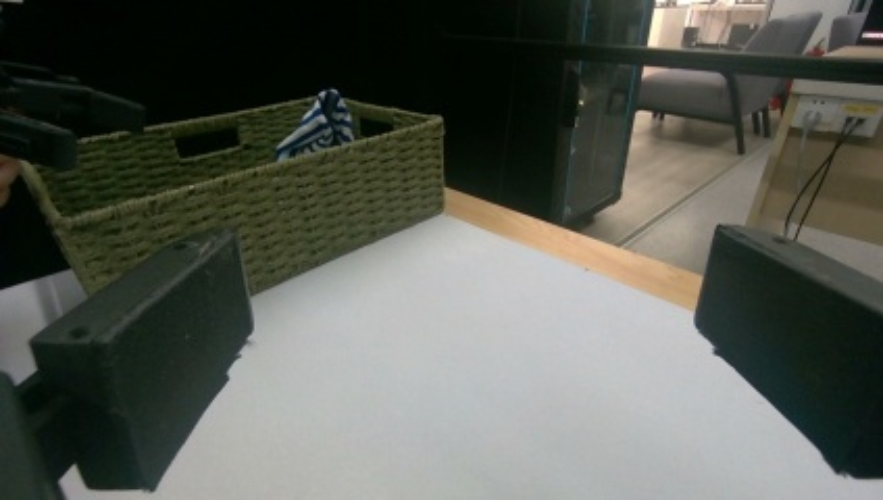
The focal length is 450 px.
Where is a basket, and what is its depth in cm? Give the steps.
Position in the image: (315, 198)
Edges: (54, 236), (442, 166)
Apparent size = √((442 − 54)² + (236 − 166)²) = 394 px
Physical size ≈ 36.6 cm
Distance from the camera = focal length × physical size ÷ apparent size = 450 × 36.6 ÷ 394 = 41.8 cm
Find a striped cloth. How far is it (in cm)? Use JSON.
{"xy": [317, 123], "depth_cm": 54.4}
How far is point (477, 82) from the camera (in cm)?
140.0
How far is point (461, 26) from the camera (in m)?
1.348
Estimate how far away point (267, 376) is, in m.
0.342
